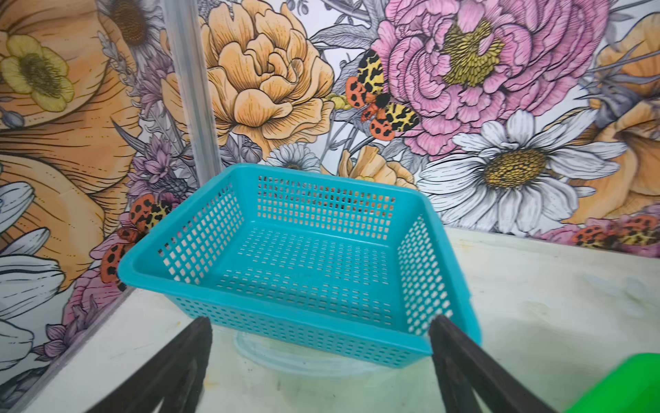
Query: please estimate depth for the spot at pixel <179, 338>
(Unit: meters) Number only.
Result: 0.080
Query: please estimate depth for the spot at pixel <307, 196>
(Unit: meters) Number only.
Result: 0.423
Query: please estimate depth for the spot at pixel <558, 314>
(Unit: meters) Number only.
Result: 0.345
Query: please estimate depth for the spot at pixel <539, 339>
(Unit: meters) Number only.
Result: 0.313
